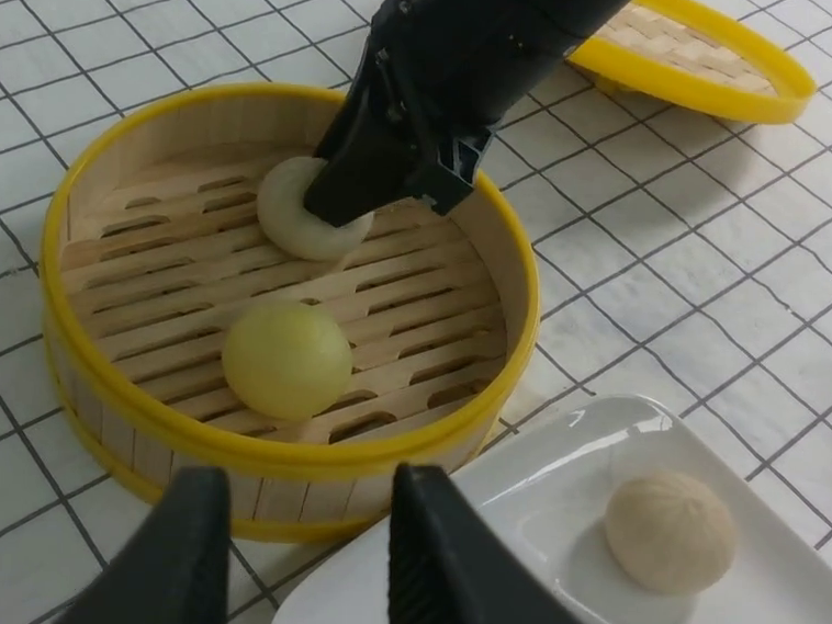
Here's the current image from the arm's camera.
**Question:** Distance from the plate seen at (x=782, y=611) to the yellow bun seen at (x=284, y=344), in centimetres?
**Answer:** 24.3 centimeters

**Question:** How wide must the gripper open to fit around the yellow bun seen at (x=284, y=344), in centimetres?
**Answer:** 5.4 centimeters

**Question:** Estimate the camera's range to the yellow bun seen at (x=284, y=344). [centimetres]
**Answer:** 41.5 centimeters

